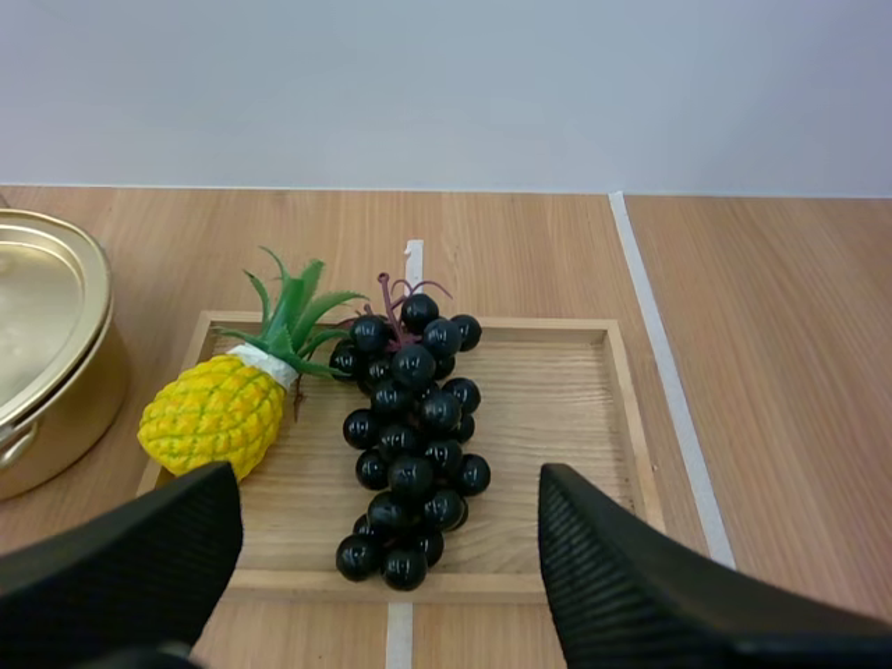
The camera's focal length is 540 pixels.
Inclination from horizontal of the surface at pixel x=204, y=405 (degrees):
16
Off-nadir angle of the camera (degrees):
37
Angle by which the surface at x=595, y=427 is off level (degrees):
0
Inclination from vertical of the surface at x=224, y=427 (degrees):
49
